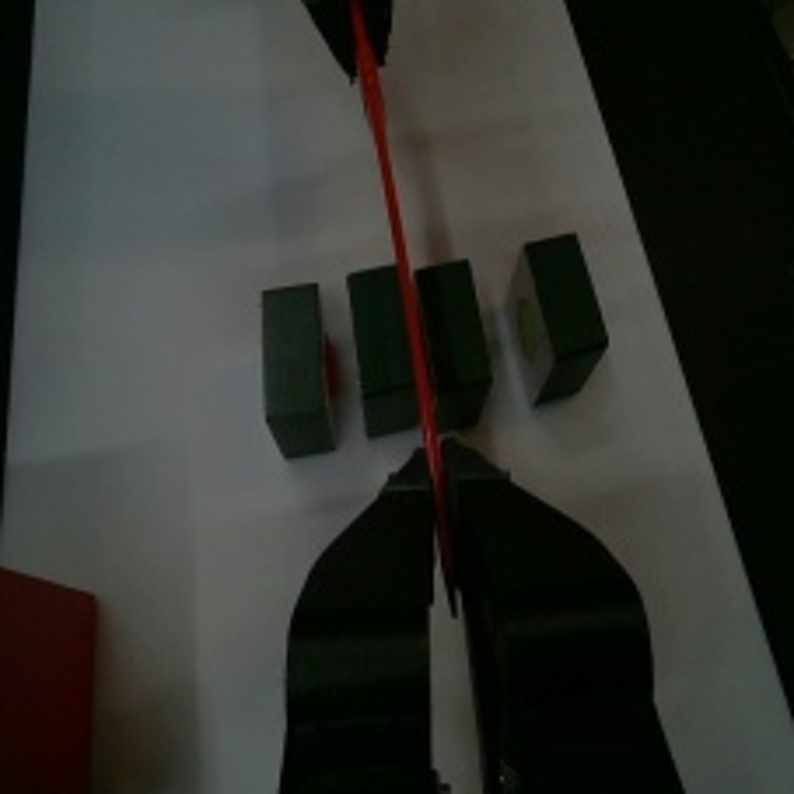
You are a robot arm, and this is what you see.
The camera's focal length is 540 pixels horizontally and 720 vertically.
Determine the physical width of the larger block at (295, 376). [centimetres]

2.0 centimetres

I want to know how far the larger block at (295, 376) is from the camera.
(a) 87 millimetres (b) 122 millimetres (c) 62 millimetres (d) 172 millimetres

d

